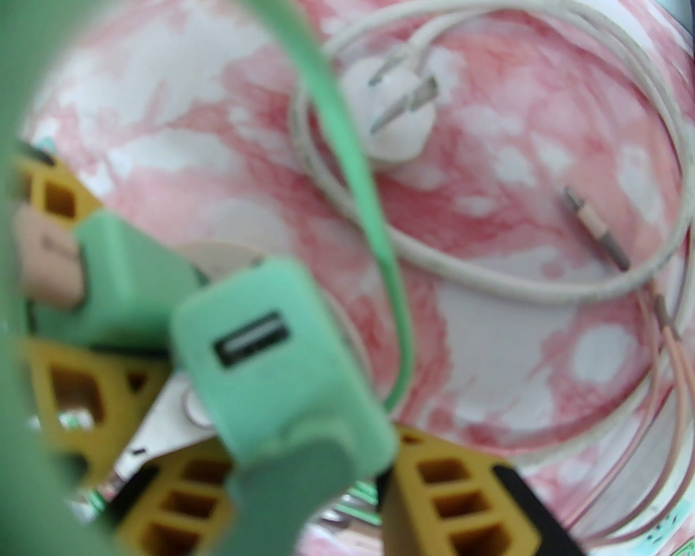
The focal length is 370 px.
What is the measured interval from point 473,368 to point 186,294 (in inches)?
3.79

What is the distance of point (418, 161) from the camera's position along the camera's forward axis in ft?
0.397

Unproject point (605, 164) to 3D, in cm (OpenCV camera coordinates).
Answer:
(11.2, -3.9, 10.5)

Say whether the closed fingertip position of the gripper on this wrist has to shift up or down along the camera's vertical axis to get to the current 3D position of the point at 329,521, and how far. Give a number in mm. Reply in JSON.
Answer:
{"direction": "down", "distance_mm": 61}

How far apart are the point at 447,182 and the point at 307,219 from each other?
51 mm

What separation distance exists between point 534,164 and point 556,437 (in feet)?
0.348

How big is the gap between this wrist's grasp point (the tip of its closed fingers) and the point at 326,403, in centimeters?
4.8

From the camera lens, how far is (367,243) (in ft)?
0.407

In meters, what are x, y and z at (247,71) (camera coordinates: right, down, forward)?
(-0.033, -0.081, 0.135)

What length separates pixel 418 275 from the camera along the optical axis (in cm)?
12.0

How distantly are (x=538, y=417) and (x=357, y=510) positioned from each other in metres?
0.081

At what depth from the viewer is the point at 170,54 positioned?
144 mm

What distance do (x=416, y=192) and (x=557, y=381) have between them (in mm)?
89

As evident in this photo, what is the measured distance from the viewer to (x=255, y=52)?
0.134 m

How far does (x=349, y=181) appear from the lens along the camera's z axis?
0.403ft

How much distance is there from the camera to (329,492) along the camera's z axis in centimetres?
3.8

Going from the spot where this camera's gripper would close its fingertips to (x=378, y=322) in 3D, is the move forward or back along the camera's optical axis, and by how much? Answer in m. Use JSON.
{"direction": "forward", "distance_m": 0.033}

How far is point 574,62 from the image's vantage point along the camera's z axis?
4.21 inches

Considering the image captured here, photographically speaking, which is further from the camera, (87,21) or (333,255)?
(87,21)

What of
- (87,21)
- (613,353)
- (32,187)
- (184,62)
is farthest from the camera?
(87,21)

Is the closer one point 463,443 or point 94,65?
point 463,443

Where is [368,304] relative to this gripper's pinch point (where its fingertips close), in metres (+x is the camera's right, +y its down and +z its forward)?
(0.012, -0.035, 0.034)

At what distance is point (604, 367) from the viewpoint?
0.104 metres

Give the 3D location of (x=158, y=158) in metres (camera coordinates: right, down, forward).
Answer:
(-0.073, -0.046, 0.142)

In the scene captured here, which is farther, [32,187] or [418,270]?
[418,270]

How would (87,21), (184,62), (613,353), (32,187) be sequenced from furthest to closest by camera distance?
(87,21) > (184,62) > (613,353) > (32,187)

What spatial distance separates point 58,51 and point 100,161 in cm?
13.7
